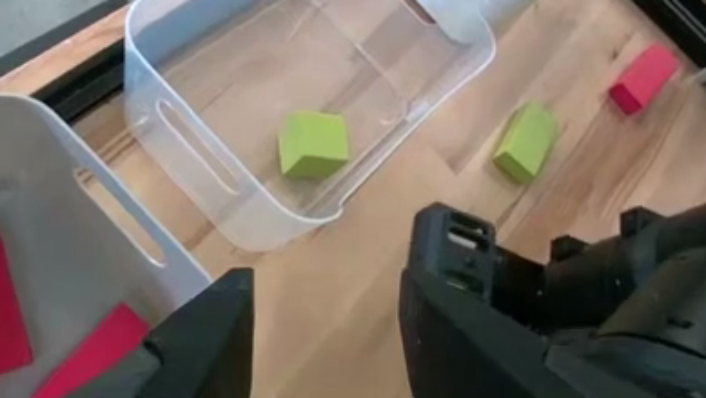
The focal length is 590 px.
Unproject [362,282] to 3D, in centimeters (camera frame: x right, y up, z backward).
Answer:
(0.4, -4.9, -35.0)

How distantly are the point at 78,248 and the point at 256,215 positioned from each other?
90 mm

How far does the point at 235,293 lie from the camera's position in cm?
9.0

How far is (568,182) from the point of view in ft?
1.522

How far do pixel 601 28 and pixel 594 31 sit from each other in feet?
0.041

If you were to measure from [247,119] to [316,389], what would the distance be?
0.162 m

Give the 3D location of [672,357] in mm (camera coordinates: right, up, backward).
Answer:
(98, -49, -194)

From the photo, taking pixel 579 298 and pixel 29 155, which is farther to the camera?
pixel 579 298

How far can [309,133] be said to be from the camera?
13.19 inches

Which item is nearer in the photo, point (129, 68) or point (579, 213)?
point (129, 68)

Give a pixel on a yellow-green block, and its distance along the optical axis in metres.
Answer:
(313, 146), 0.332 metres

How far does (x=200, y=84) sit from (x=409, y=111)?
148 mm

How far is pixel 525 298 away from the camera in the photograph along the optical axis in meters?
0.288

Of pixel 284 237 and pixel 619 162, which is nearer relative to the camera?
pixel 284 237

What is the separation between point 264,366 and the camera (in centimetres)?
30.4

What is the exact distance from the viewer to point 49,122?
22.5 cm

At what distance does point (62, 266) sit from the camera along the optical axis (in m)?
0.272

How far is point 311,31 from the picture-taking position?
0.403 meters
